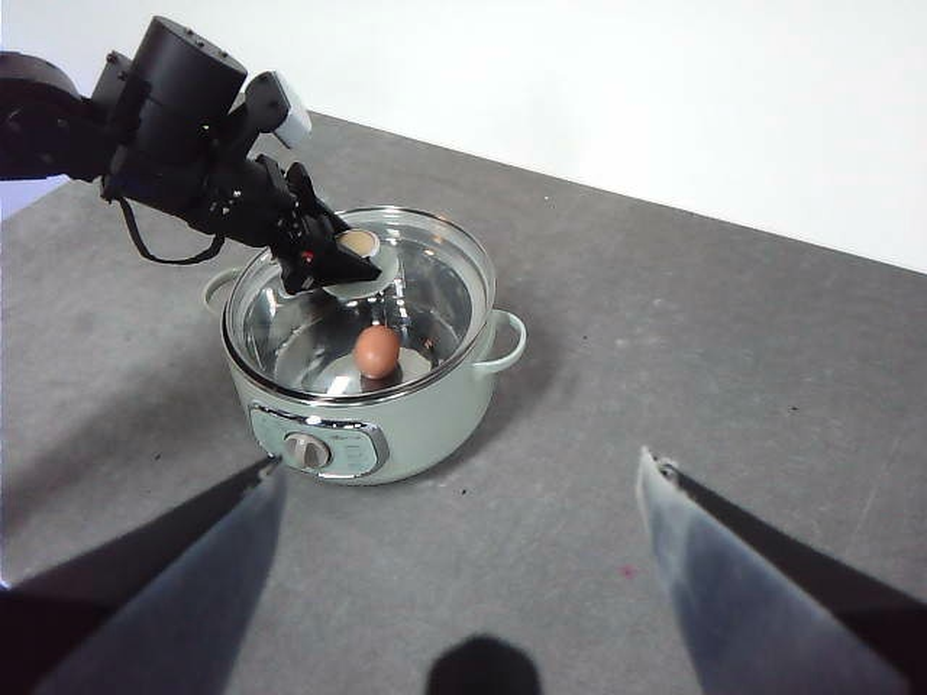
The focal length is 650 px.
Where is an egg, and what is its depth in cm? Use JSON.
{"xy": [378, 340], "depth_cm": 60.7}
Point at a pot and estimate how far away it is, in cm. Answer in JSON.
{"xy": [349, 427], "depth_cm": 51.4}
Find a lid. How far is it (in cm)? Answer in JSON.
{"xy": [291, 340], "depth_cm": 64.6}
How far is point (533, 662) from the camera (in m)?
0.500
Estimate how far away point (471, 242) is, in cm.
60.9
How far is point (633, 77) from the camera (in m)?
0.806
